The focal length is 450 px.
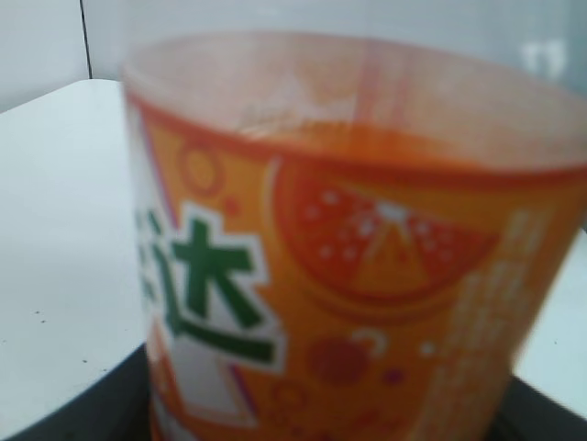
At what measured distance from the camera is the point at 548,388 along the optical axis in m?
0.209

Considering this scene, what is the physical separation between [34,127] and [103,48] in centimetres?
23.4

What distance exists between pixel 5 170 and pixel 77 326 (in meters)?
0.214

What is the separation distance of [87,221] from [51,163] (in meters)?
0.111

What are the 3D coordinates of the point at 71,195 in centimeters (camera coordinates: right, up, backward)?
(-16.6, 0.8, -34.0)

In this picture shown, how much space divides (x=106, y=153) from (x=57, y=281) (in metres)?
0.189

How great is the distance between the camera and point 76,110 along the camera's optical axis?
517 millimetres

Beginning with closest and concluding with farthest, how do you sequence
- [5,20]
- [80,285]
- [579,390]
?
[579,390] → [80,285] → [5,20]

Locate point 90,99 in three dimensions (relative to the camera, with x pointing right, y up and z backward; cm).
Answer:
(-25.0, 13.0, -56.0)

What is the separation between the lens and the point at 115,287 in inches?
9.86

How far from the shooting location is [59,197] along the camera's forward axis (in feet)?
1.107

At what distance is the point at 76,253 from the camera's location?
0.277 m

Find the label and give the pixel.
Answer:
(321, 277)

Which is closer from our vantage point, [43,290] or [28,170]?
[43,290]

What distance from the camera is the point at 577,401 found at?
0.202m

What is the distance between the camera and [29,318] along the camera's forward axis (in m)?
0.226

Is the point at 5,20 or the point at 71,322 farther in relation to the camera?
the point at 5,20

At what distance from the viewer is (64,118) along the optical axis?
492 mm
